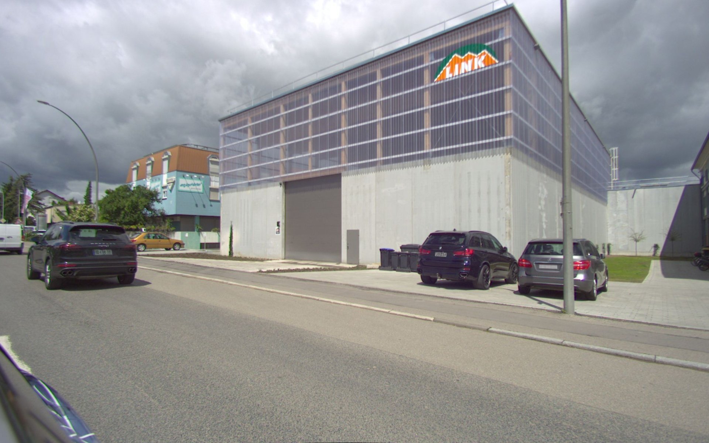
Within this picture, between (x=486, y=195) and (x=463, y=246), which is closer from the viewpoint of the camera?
(x=463, y=246)

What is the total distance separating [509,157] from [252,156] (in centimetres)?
2173

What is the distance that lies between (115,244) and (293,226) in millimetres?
19653

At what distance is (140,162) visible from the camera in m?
49.6

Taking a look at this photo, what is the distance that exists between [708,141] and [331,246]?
31753 millimetres

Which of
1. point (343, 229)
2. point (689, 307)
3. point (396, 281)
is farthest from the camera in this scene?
point (343, 229)

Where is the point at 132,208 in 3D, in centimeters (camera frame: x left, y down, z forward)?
(2310, -128, 3937)

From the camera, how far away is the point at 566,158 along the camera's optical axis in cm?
713

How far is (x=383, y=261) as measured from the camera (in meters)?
18.3

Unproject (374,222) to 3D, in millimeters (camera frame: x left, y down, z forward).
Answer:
(-1571, 136, 22924)

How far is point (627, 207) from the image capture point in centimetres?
4523

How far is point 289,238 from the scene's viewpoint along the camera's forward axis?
28.7 m

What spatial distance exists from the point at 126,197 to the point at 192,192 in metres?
6.63

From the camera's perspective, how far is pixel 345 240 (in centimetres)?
2445

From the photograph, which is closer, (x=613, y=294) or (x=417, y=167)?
(x=613, y=294)

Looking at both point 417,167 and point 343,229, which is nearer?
point 417,167

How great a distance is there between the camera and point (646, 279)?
16.1m

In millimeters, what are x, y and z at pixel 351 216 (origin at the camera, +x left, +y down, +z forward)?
(-165, -261, 24118)

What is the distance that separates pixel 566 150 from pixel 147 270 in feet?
32.5

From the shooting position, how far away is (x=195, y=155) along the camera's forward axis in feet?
143

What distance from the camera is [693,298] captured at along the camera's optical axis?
9.31 meters

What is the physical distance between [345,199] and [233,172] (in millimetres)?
13691

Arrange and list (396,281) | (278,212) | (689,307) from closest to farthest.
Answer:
(689,307), (396,281), (278,212)
